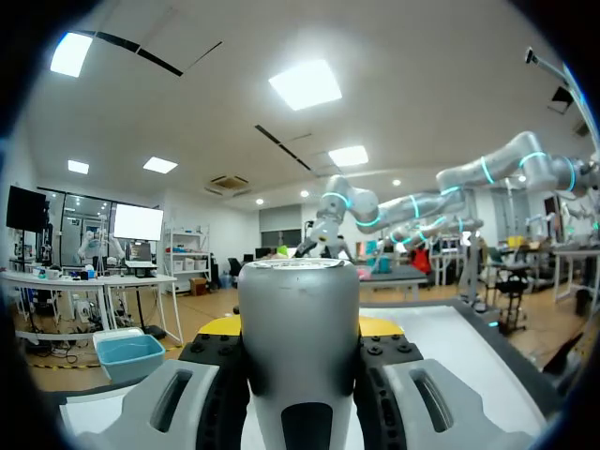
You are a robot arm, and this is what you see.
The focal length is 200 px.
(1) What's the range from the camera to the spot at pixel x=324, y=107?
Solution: roughly 2024 millimeters
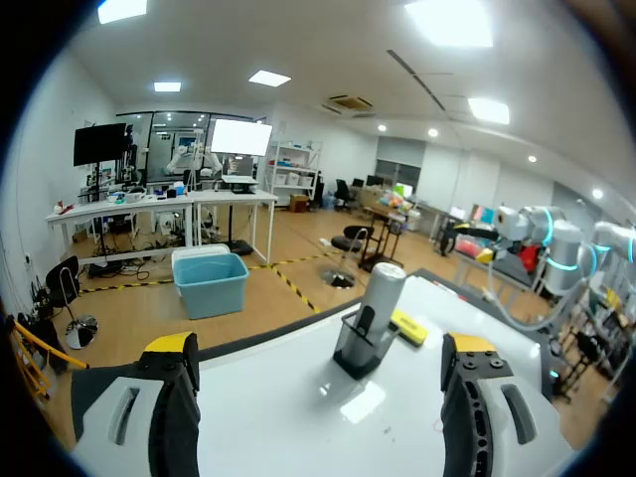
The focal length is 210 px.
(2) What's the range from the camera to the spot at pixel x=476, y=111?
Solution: roughly 2049 millimeters
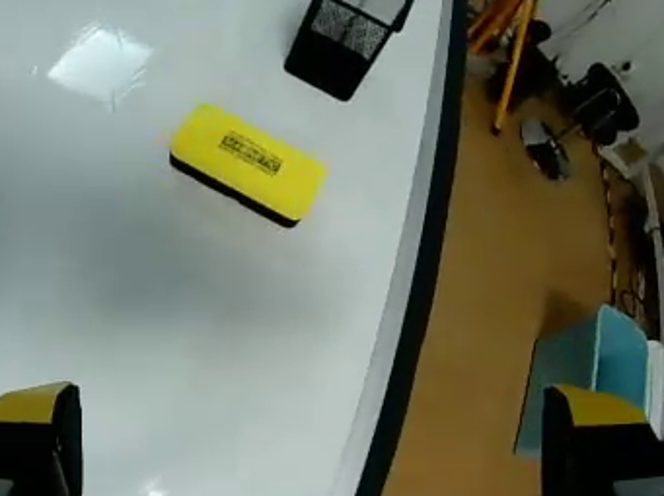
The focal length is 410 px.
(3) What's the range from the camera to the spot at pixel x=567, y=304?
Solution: roughly 1522 millimeters
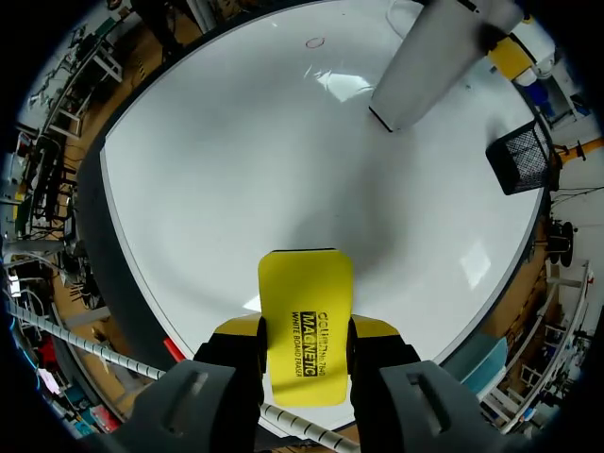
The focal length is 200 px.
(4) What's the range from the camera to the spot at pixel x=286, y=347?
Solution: roughly 90 millimeters
